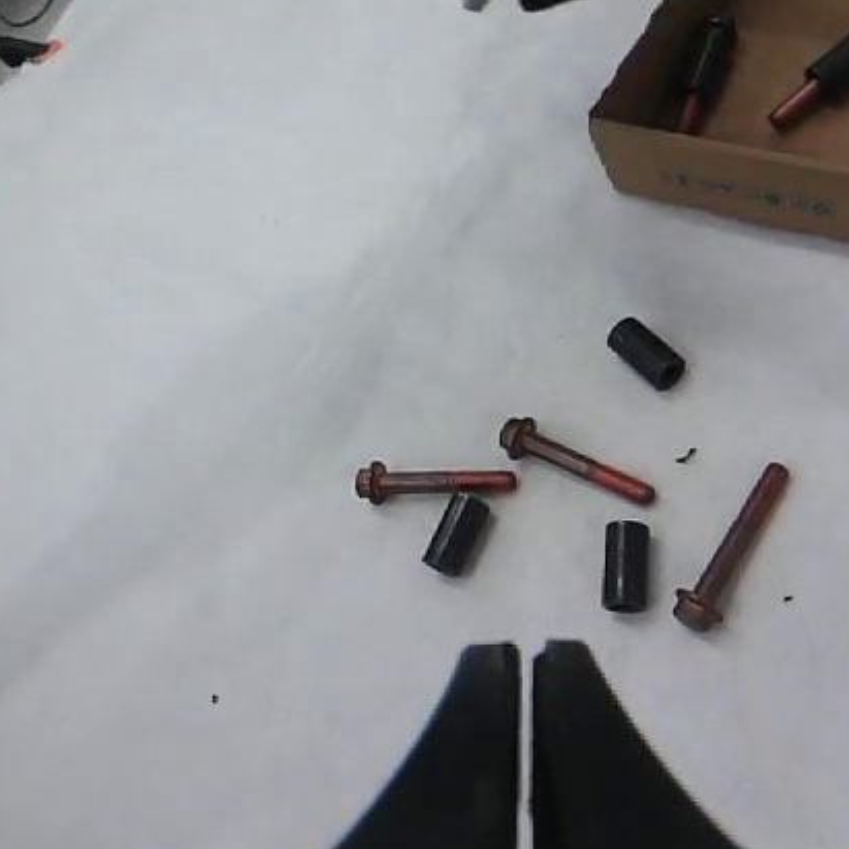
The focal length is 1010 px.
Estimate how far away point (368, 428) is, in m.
0.489
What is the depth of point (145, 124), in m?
0.651
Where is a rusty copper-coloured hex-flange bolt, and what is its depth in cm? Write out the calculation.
Location: (374, 482)
Endpoints: (356, 483), (515, 483)
Apparent size = 515 - 356 = 159 px
Real size ~ 7.4 cm
Distance from the camera = focal length * real size / apparent size = 1010 * 7.4 / 159 = 47.0 cm
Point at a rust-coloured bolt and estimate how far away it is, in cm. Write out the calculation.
Location: (521, 441)
Endpoints: (503, 431), (647, 483)
Apparent size = sqrt((647 - 503)**2 + (483 - 431)**2) = 153 px
Real size ~ 6.7 cm
Distance from the camera = focal length * real size / apparent size = 1010 * 6.7 / 153 = 44.2 cm
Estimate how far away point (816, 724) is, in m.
0.364
